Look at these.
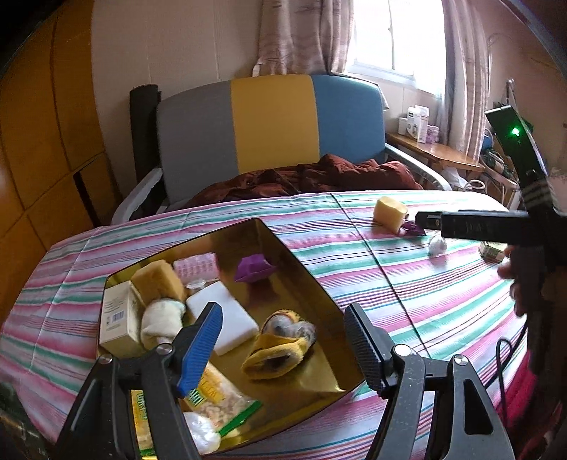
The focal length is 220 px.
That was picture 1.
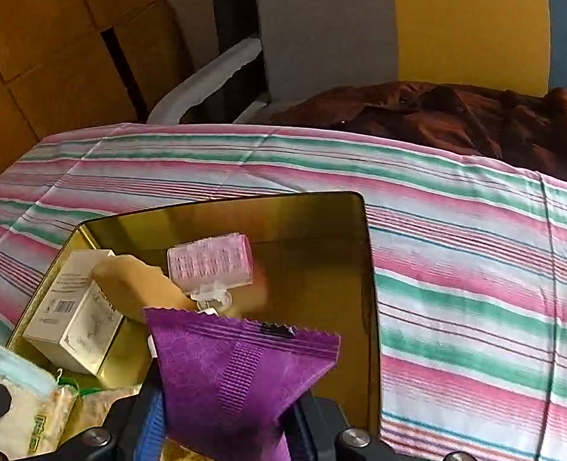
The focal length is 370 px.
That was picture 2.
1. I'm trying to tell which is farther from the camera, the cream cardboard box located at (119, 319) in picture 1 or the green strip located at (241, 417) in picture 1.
The cream cardboard box.
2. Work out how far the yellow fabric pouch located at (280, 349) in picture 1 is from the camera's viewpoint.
17.2 cm.
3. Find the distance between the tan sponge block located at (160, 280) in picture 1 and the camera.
24.6 cm.
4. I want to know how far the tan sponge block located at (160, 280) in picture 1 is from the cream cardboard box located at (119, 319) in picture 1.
7.8 cm.
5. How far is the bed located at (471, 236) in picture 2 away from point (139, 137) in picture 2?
51.4 cm.
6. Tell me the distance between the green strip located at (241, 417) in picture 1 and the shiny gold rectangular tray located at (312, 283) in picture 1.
16.6 cm.
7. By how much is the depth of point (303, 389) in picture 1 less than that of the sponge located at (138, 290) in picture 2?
4.7 cm.
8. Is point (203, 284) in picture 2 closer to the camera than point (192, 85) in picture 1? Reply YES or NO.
YES.
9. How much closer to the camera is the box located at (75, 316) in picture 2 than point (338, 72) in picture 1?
61.4 cm.
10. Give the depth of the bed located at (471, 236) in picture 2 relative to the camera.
29.6 cm.
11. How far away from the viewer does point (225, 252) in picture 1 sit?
35.0 cm.
